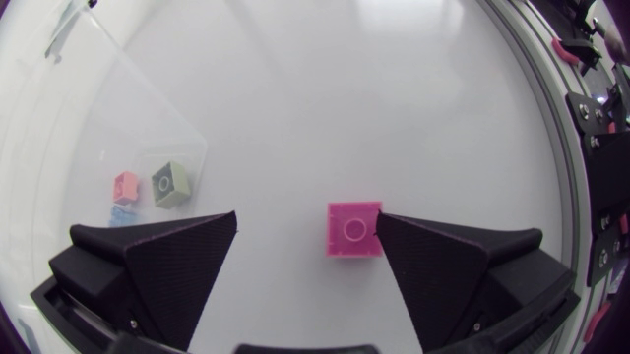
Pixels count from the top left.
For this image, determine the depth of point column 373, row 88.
~17.0 cm
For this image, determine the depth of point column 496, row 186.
~11.7 cm
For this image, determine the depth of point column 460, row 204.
~12.3 cm
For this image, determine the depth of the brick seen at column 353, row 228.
~12.1 cm
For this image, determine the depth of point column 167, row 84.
~26.3 cm
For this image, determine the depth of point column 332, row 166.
~15.7 cm
